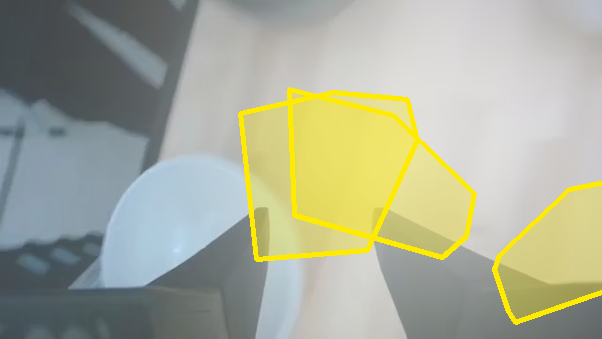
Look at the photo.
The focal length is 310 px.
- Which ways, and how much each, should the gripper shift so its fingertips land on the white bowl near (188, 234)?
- The fingertips need to go 11.2cm to the left, 9.9cm down and 14.3cm forward.
